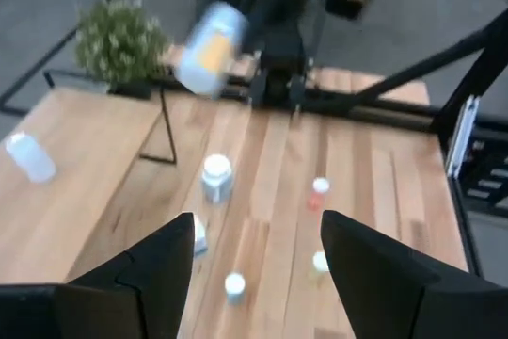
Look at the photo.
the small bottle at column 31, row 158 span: 6.8cm
